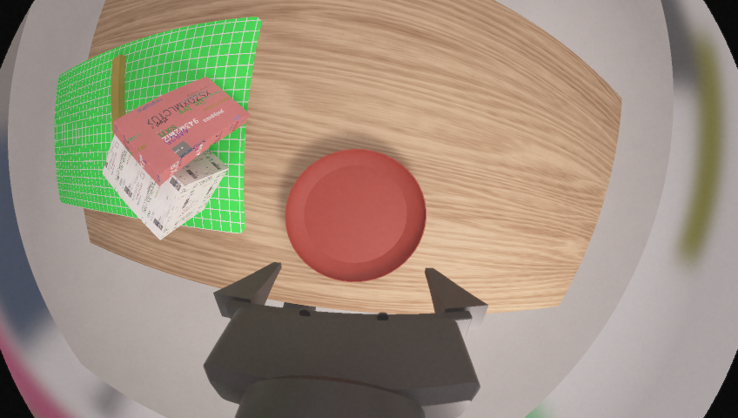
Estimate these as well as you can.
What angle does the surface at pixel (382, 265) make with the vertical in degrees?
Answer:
56
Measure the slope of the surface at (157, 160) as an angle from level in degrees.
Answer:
61
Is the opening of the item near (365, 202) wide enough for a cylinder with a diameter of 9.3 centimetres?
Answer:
yes
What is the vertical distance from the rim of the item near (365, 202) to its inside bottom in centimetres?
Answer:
1.7
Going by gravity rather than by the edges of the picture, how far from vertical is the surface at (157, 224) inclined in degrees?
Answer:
90
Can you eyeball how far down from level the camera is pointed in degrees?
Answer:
71
